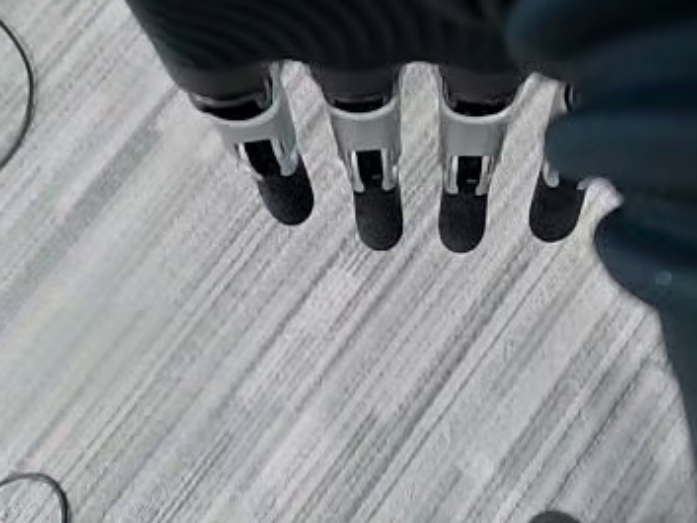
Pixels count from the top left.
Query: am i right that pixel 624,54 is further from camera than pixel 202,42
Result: no
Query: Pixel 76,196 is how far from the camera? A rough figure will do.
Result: roughly 699 mm
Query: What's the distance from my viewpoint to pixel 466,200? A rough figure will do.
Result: roughly 173 mm
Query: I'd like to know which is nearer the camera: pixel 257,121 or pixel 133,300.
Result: pixel 257,121
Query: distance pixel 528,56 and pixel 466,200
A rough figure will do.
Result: roughly 104 mm
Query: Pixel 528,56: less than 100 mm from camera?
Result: yes
